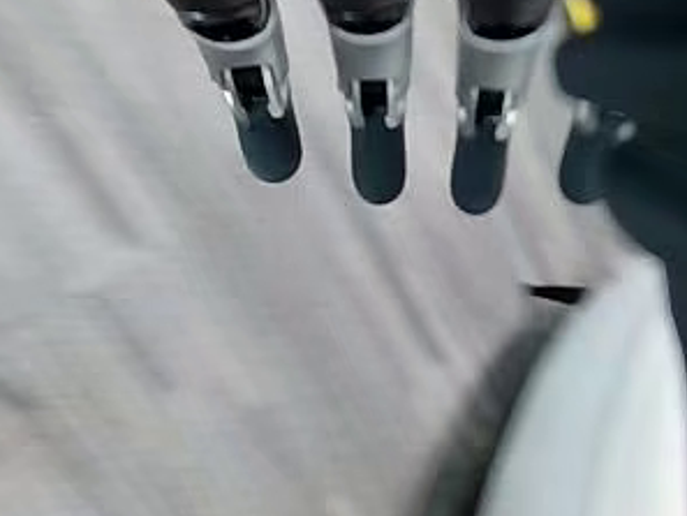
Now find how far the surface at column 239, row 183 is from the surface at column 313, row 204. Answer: 0.09 m
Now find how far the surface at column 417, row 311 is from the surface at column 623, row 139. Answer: 0.84 m
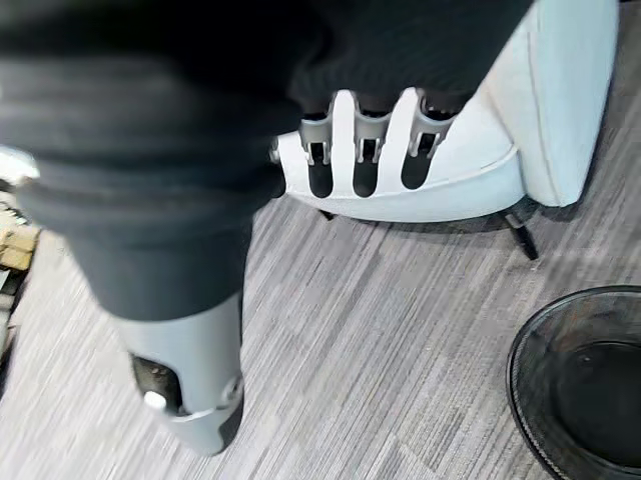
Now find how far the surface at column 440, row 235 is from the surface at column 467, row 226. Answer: 0.06 m
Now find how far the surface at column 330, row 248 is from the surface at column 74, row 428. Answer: 1.58 m
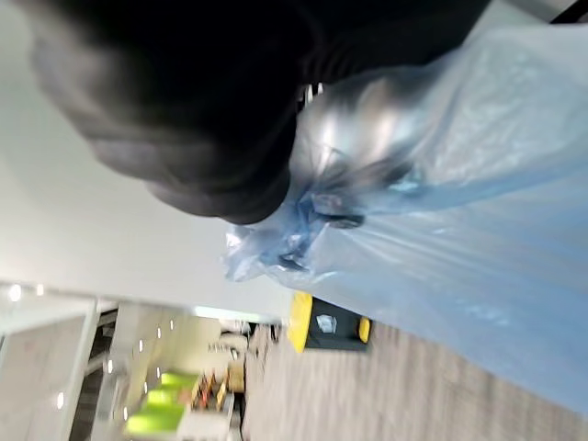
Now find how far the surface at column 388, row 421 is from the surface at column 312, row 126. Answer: 1.31 m
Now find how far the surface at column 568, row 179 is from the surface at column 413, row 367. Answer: 1.15 m
